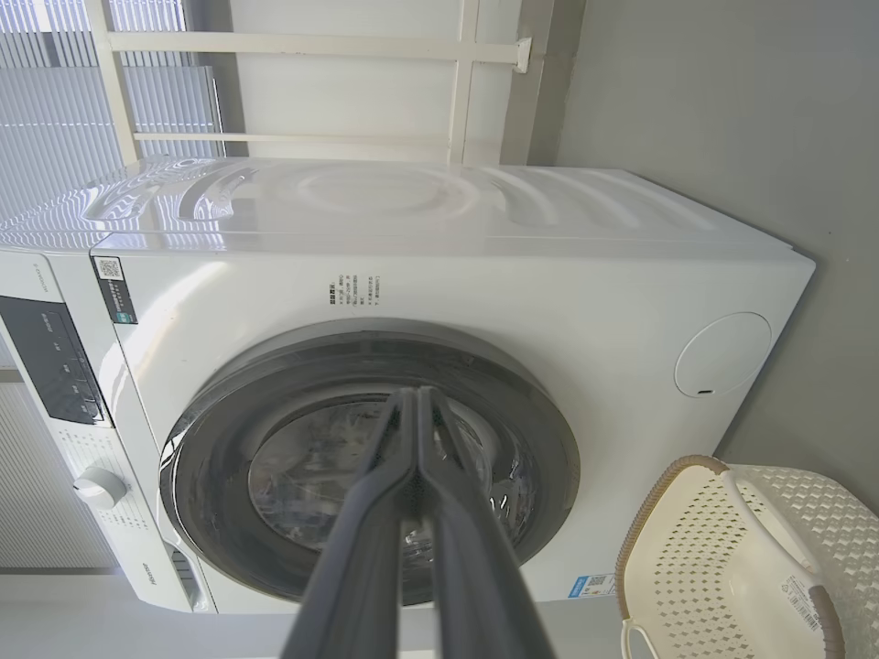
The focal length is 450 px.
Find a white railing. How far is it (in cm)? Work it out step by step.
Location: (461, 51)
Endpoints: (103, 81), (471, 81)
Span in the image = 471 - 103 = 368 px
Real span ~ 79.4 cm
Depth = focal length * real span / span in the image = 450 * 79.4 / 368 = 97.1 cm
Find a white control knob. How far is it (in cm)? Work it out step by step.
Location: (99, 488)
Endpoints: (84, 472), (115, 504)
Span in the image = sqrt((115 - 84)**2 + (504 - 472)**2) = 45 px
Real span ~ 5.1 cm
Depth = focal length * real span / span in the image = 450 * 5.1 / 45 = 51.0 cm
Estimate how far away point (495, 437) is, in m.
0.459
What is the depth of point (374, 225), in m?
0.427
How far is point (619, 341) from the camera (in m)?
0.425
